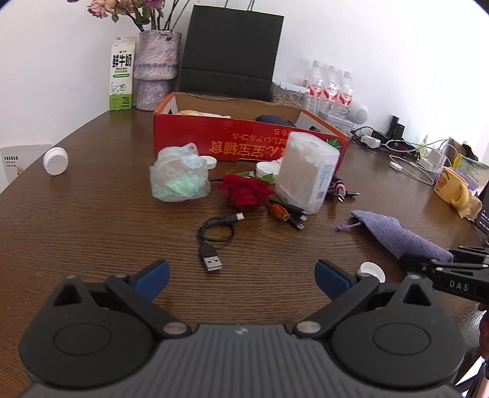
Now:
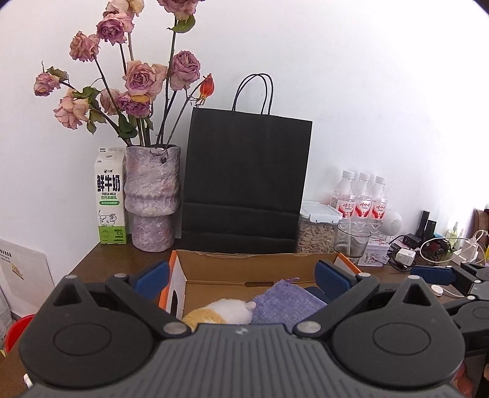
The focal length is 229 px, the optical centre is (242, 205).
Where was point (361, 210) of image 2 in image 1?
[328, 93]
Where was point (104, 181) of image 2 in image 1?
[119, 59]
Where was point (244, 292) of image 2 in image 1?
hidden
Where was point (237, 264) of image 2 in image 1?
[219, 105]
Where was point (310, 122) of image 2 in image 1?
[282, 17]
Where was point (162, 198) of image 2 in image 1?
[165, 66]
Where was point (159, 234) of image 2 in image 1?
[160, 96]
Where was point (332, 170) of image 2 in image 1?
[304, 60]
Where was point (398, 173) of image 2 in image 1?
[367, 75]
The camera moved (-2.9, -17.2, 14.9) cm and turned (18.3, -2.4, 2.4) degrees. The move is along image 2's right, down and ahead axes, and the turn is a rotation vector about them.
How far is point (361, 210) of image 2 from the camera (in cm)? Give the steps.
In image 1: (328, 93)
Lens distortion: too large to triangulate
Estimated depth: about 57.3 cm
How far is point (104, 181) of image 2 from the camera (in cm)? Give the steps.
In image 1: (119, 59)
Lens distortion: too large to triangulate
Estimated depth: about 45.3 cm
